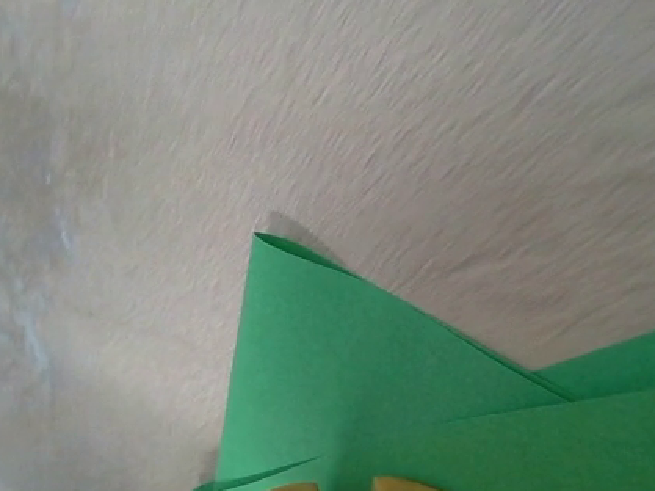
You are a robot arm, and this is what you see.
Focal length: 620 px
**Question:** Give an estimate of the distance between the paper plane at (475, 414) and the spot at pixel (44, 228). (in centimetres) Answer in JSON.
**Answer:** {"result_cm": 10.9}

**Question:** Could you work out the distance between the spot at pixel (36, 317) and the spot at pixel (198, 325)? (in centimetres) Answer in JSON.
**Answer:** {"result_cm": 6.7}

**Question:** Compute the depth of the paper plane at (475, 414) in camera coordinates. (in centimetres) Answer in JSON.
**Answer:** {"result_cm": 7.4}

